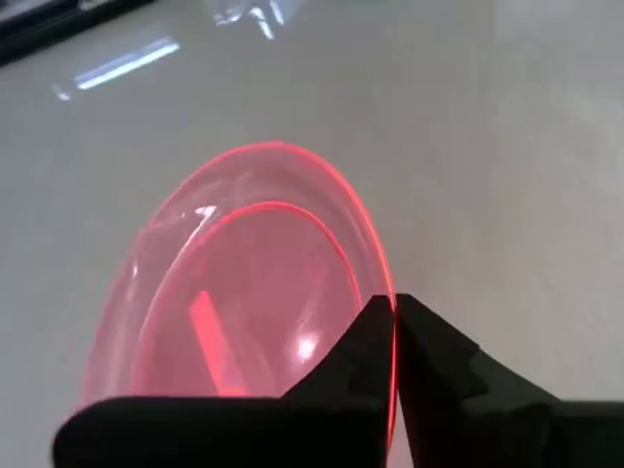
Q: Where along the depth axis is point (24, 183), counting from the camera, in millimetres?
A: roughly 340 millimetres
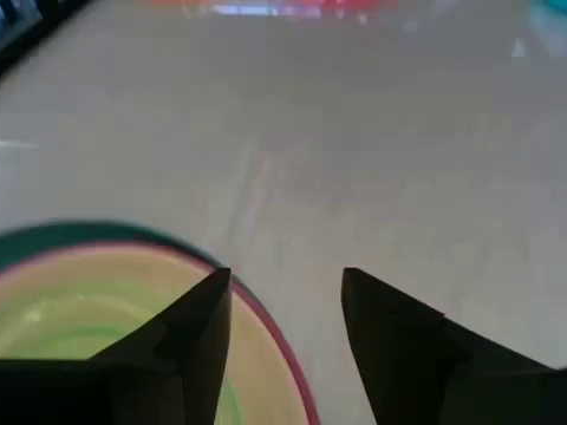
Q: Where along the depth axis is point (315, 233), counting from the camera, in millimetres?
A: roughly 243 millimetres
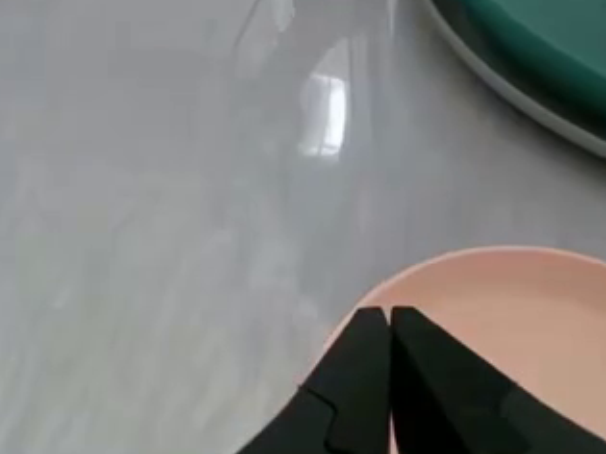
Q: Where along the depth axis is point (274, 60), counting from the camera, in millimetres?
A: roughly 295 millimetres
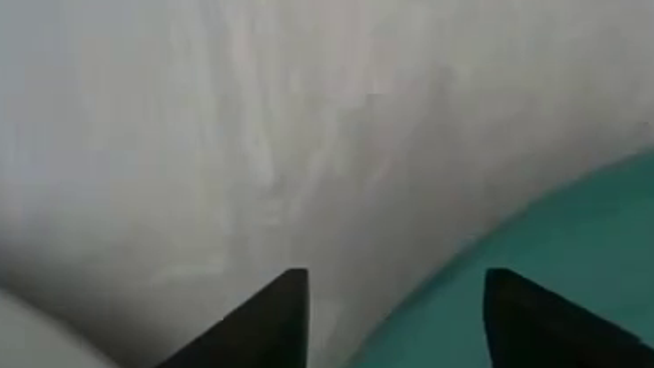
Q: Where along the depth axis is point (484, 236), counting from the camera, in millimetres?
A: roughly 143 millimetres
